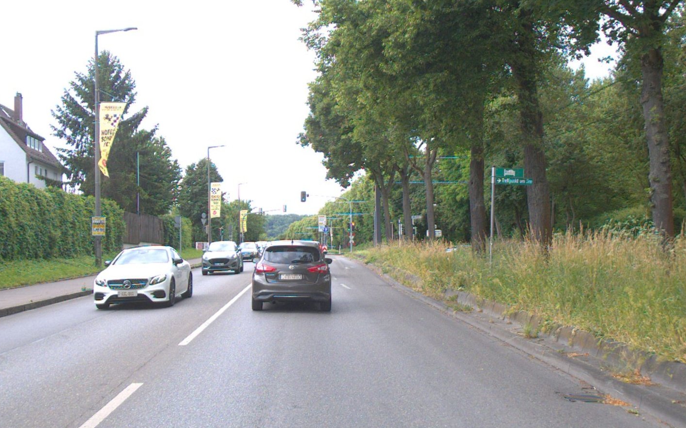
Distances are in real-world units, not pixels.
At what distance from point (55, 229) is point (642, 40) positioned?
94.7 ft

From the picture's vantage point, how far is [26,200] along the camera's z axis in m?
32.0

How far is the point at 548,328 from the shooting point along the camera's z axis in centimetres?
1176

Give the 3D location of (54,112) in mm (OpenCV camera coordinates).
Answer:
(-21187, -7108, 56967)

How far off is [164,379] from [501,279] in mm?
8925

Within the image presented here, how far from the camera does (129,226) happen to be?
5278 cm

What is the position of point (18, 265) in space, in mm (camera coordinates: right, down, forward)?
(-12399, 1880, 29458)

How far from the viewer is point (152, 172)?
238 ft

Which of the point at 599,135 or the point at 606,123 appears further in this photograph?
the point at 599,135

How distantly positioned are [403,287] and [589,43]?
13758mm

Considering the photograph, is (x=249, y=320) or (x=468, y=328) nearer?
(x=468, y=328)

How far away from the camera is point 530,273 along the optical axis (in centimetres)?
1359

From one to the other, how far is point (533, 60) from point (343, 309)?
713 centimetres

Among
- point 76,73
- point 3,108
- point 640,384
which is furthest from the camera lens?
point 3,108

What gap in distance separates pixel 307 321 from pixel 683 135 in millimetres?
27780

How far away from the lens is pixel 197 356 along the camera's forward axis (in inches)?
409

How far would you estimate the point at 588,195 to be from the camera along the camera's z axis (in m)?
58.5

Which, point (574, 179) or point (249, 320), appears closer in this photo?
point (249, 320)

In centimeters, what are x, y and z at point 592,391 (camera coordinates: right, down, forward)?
(270, 183, 851)

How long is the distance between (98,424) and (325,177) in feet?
156

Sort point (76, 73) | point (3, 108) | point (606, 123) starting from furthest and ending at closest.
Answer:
point (3, 108), point (76, 73), point (606, 123)

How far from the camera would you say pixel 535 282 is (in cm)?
1372

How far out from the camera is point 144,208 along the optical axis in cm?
5896
